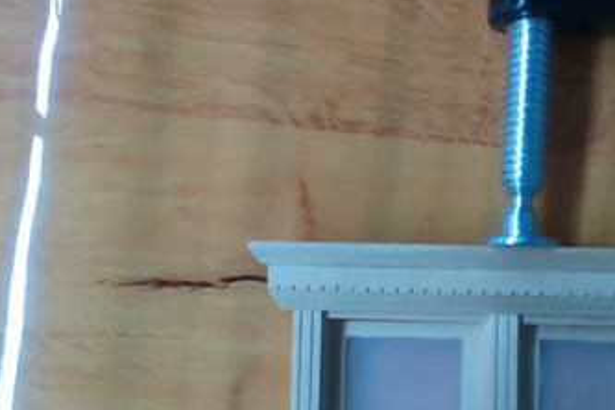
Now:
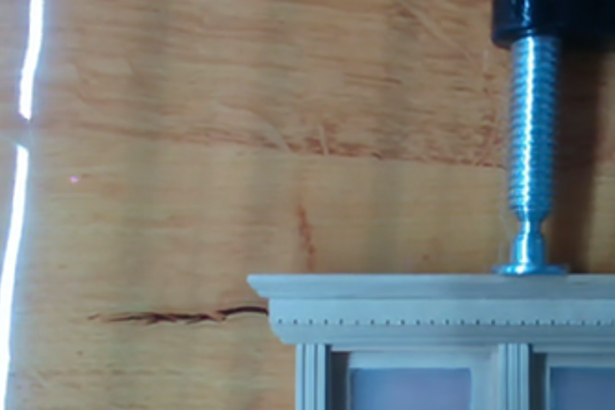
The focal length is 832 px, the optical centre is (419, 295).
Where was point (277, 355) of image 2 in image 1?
[276, 322]
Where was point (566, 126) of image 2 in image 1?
[560, 107]
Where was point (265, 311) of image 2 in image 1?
[264, 278]
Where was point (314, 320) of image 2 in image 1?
[312, 286]
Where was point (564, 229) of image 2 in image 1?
[556, 207]
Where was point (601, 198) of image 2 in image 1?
[592, 178]
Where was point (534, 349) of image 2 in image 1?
[524, 321]
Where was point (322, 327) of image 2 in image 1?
[318, 294]
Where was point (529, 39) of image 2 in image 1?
[523, 21]
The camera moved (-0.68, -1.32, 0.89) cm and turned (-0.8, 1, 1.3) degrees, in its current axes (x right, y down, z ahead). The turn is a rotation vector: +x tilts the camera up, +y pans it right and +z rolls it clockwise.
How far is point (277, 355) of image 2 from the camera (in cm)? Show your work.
Match in image 1: (276, 322)
Lens distortion: small
Corrected for the turn = (276, 322) rotated by (0.8, -1, -1.3) degrees = (262, 314)
Disparity in y = 314 - 355 = -41 px
Pixels from centre = 314 - 295 = 19 px
Depth = (focal length · move down - pixels from centre · move ahead) / disparity = (832 · (-1.32) - 19 · 0.89) / (-41) = (-1098.24 - 16.91) / (-41) = -1115.15 / (-41) = 27.2 cm
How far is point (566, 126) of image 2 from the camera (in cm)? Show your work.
Match in image 1: (560, 107)
Lens distortion: small
Corrected for the turn = (560, 107) rotated by (0.8, -1, -1.3) degrees = (541, 92)
Disparity in y = 92 - 126 = -34 px
Pixels from centre = 92 - 295 = -203 px
Depth = (focal length · move down - pixels from centre · move ahead) / disparity = (832 · (-1.32) - (-203) · 0.89) / (-34) = (-1098.24 - (-180.67)) / (-34) = -917.57 / (-34) = 27.0 cm
